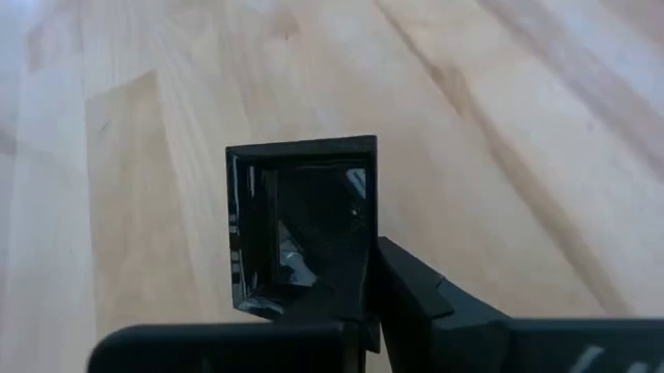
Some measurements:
Of the point at column 472, row 58 and the point at column 417, row 262, the one farther from the camera is the point at column 472, row 58.
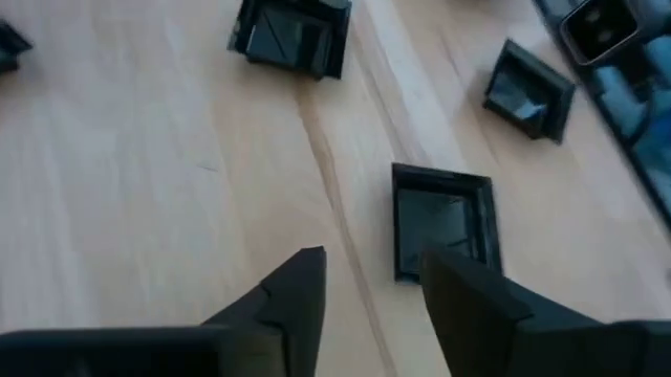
Of the point at column 539, row 190 and the point at column 230, row 178, the one farther from the camera is the point at column 539, row 190.
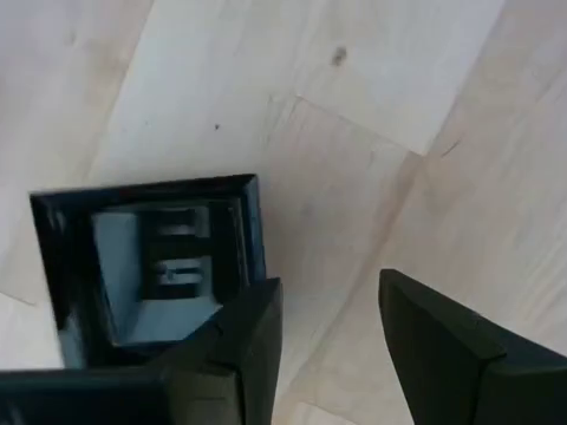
Of the point at column 245, row 366 and the point at column 261, row 253, the one farther from the camera is the point at column 261, row 253.
